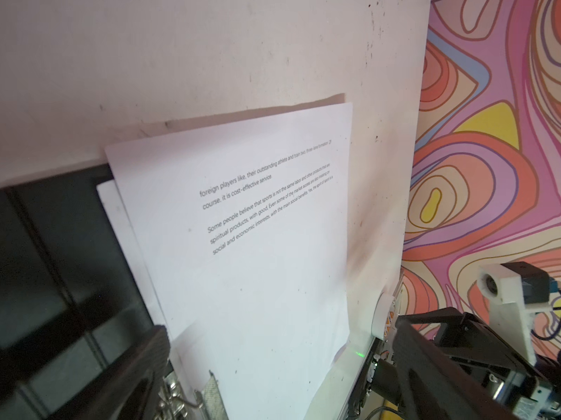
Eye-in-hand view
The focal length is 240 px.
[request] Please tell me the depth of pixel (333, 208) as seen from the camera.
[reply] 24.5cm
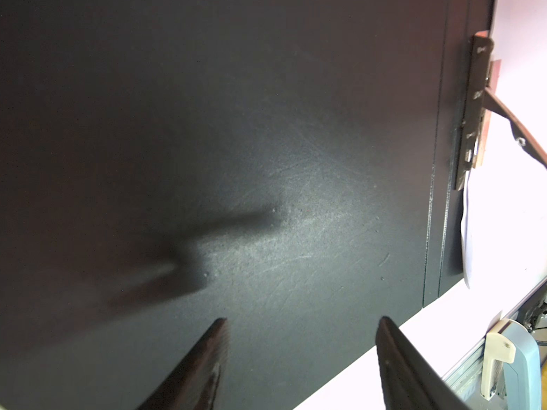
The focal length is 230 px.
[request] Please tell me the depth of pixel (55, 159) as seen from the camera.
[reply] 7.9cm
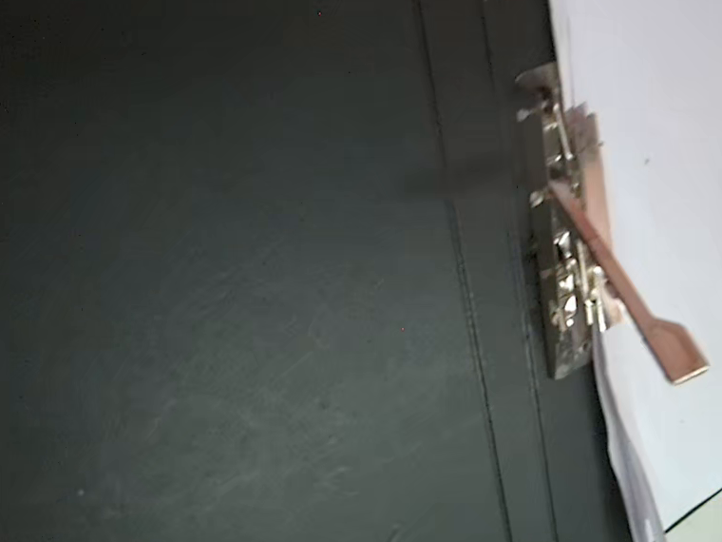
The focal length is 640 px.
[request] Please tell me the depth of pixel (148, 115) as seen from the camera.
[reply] 14.6cm
